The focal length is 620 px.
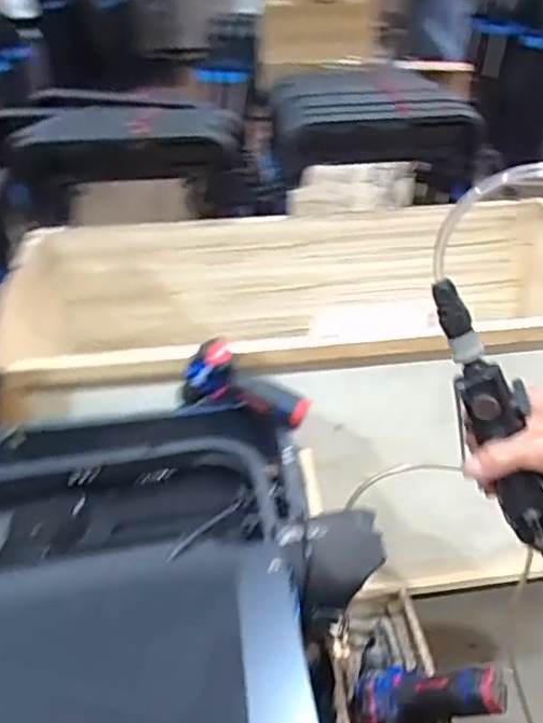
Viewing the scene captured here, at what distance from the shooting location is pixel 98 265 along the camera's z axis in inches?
62.37

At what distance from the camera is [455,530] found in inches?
52.12

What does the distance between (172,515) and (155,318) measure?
3.441 feet

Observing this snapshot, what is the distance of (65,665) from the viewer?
52.4 cm

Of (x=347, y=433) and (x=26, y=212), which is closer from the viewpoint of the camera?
(x=347, y=433)

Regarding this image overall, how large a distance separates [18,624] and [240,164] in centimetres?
120.0

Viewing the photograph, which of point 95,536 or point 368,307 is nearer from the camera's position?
point 95,536

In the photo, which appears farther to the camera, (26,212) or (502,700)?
(26,212)

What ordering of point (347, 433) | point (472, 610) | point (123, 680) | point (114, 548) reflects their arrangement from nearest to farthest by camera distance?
point (123, 680) → point (114, 548) → point (347, 433) → point (472, 610)

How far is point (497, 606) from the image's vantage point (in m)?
1.479

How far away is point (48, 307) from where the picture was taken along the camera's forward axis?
5.343ft

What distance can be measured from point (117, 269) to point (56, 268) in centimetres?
13.5

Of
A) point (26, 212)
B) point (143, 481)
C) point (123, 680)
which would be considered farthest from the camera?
point (26, 212)

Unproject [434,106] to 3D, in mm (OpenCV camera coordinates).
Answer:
(400, -611, 1530)

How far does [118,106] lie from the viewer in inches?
64.18

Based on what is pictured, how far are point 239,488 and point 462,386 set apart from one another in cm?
32.7

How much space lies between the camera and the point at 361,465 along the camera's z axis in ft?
4.081

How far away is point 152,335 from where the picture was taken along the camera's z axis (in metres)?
1.733

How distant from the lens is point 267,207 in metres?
1.566

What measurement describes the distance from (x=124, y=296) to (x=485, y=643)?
1.252 meters

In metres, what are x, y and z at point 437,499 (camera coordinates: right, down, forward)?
(0.360, 0.296, 1.289)

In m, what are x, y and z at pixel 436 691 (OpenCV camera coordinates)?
(0.201, 0.400, 0.706)

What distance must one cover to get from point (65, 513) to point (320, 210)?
1073mm
